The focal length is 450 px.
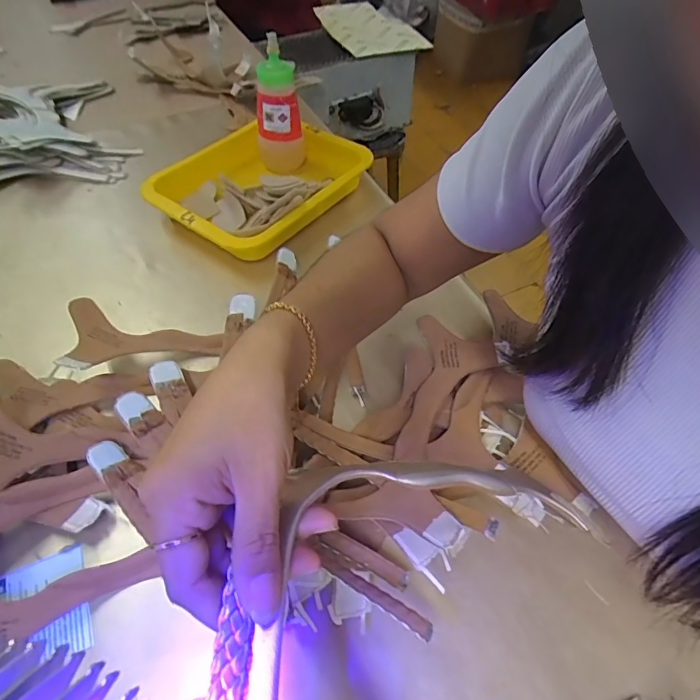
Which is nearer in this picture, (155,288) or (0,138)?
(155,288)

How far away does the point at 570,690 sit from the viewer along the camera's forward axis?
0.971 feet

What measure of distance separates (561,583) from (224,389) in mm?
292

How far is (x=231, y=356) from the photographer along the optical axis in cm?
22.8

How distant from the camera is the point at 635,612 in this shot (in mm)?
322

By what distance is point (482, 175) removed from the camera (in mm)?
280

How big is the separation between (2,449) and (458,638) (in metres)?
0.356

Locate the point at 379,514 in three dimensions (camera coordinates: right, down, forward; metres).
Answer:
(0.020, 0.115, 0.315)

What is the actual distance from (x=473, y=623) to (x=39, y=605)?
0.965ft

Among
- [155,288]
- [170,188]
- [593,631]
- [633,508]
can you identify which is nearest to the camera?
[633,508]

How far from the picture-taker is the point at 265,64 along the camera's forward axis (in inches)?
20.96

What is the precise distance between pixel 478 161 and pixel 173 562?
273mm

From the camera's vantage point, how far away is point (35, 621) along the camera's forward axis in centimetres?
29.4

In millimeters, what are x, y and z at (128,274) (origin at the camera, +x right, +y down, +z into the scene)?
(-254, -86, 516)

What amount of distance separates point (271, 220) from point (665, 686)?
1.703 feet

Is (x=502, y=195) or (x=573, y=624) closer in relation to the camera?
(x=502, y=195)

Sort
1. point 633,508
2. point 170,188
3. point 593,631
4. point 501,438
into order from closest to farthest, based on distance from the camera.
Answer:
point 633,508
point 593,631
point 501,438
point 170,188

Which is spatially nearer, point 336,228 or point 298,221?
point 298,221

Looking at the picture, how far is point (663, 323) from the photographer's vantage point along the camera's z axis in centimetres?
21.0

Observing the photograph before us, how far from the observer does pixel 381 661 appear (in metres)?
0.303

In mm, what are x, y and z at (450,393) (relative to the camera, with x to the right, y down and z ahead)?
(90, 39, 402)

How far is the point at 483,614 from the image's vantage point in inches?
12.62

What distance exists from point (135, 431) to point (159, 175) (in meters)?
0.343
